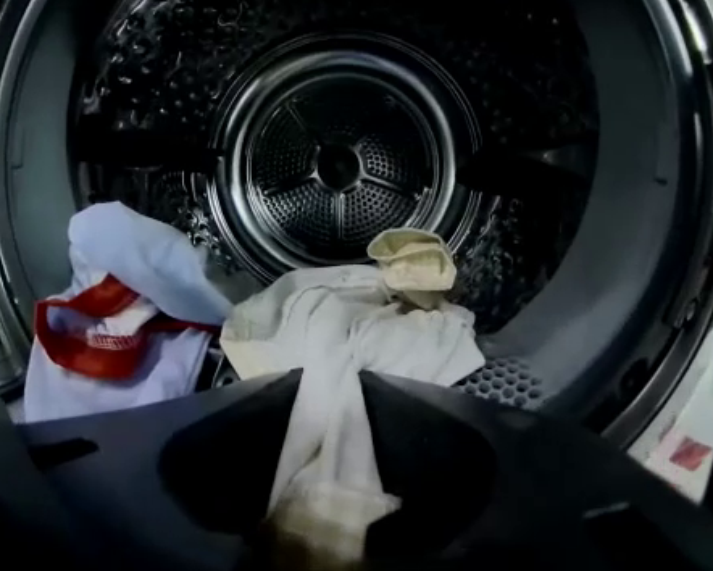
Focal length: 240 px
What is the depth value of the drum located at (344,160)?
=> 18.1 in
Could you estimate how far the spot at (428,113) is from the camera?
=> 16.2 in
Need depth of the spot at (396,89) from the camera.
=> 15.6 in
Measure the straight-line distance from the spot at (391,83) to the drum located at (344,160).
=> 7.4 in
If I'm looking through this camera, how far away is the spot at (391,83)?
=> 15.3 in
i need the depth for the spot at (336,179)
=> 18.7 in
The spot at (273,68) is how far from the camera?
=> 14.1 in
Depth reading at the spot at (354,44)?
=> 13.4 in
